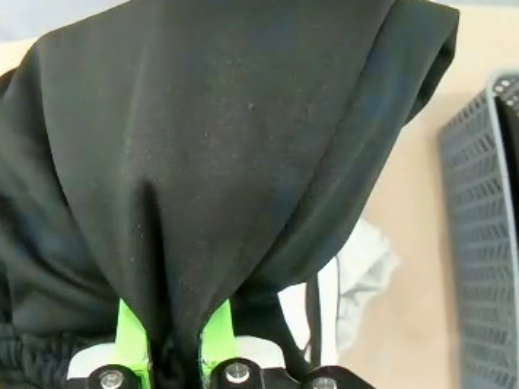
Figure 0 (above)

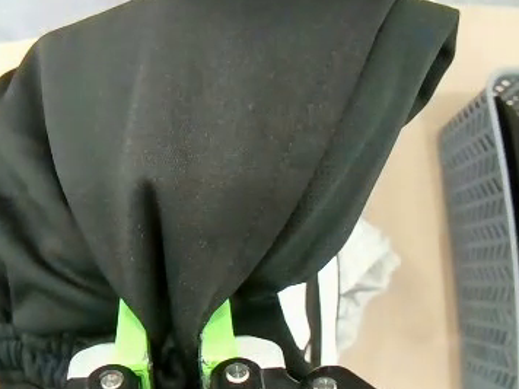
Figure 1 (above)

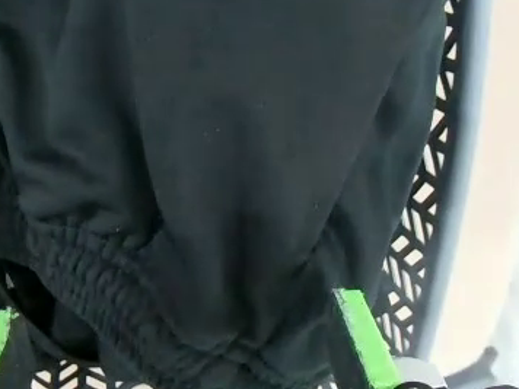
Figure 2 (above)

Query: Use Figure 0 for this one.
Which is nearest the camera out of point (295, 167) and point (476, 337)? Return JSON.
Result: {"answer": "point (295, 167)"}
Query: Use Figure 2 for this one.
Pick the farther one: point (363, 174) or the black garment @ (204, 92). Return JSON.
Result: {"answer": "point (363, 174)"}
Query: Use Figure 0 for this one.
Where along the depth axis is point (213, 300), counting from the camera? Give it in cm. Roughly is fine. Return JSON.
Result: {"answer_cm": 13}
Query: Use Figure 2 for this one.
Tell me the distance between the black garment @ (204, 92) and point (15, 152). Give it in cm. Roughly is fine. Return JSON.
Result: {"answer_cm": 7}
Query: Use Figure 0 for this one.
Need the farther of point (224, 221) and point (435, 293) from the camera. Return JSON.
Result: {"answer": "point (435, 293)"}
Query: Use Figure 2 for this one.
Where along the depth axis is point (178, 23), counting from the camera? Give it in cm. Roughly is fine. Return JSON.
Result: {"answer_cm": 13}
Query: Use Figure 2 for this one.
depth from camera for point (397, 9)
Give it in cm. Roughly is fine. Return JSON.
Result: {"answer_cm": 15}
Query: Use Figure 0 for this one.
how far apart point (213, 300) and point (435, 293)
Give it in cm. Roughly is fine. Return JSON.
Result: {"answer_cm": 41}
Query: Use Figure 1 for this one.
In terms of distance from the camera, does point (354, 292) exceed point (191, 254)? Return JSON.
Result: {"answer": true}
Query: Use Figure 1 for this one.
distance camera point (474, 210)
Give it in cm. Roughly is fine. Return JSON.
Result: {"answer_cm": 44}
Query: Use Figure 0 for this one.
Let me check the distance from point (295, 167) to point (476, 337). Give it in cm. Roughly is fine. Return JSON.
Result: {"answer_cm": 38}
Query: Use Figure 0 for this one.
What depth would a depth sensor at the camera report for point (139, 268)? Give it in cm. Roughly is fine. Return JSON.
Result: {"answer_cm": 12}
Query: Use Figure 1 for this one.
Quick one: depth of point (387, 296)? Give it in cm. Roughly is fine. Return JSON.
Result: {"answer_cm": 48}
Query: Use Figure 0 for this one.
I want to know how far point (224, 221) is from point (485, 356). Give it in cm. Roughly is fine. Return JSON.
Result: {"answer_cm": 38}
